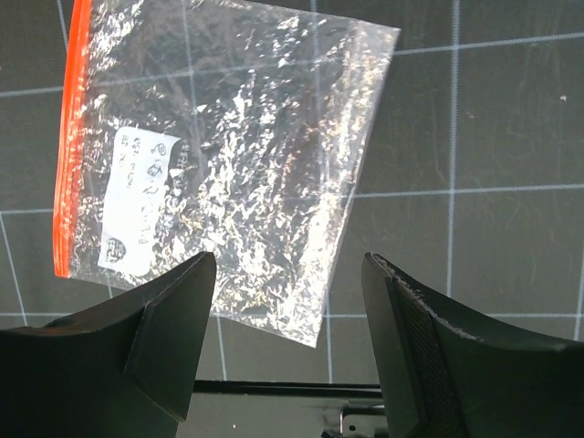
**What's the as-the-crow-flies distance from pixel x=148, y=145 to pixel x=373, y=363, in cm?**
28.3 cm

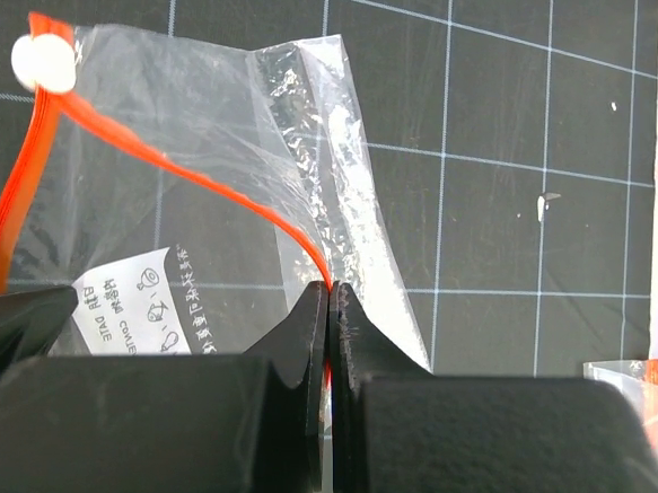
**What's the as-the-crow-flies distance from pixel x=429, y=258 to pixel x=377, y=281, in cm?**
4.9 cm

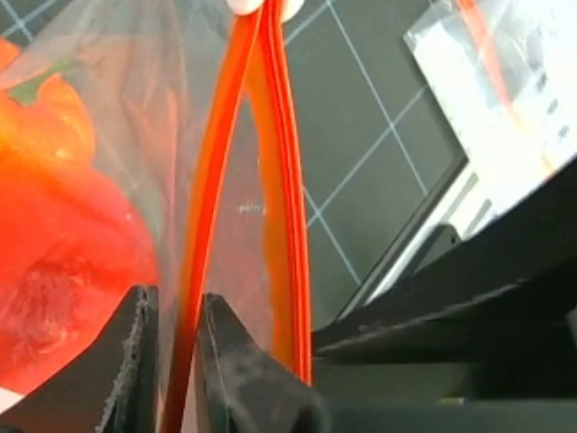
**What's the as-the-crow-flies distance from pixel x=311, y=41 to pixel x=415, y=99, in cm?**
12.0 cm

